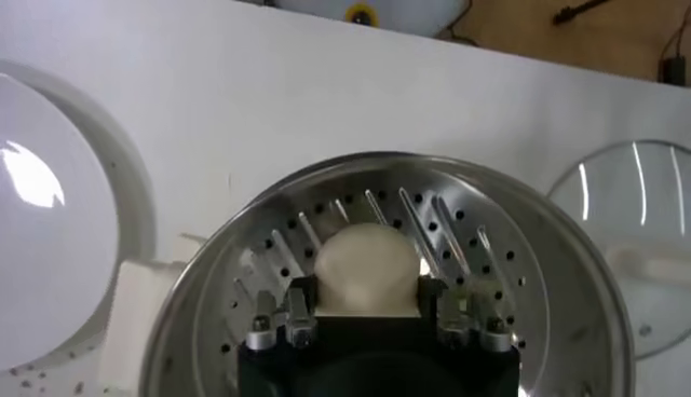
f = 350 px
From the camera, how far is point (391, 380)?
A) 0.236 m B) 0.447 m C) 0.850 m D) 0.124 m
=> D)
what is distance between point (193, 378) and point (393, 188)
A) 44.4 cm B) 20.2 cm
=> B)
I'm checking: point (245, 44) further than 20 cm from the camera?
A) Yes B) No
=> A)
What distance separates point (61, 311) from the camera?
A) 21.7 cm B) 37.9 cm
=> B)
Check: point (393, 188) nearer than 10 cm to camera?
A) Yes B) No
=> B)
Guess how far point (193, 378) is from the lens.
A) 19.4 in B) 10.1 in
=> B)
